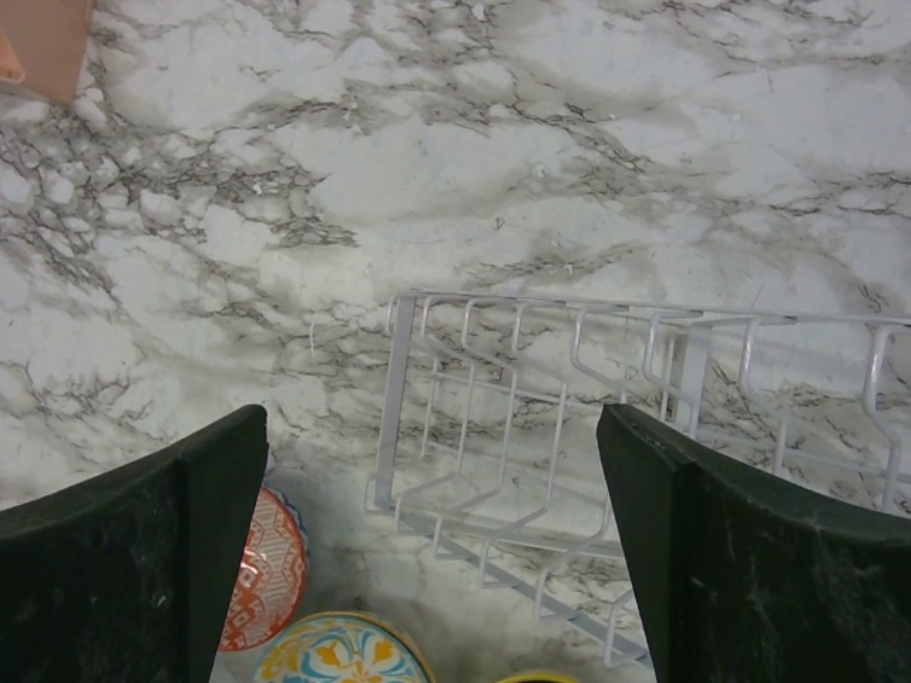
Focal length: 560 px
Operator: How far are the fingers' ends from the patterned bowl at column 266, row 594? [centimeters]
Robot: 28.8
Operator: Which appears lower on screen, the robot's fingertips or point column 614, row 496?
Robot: Point column 614, row 496.
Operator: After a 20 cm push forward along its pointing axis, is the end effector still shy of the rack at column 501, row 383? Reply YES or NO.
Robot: NO.
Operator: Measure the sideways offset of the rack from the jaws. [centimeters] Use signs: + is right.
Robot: 3.9
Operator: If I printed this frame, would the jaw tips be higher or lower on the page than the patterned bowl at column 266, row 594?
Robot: Higher.
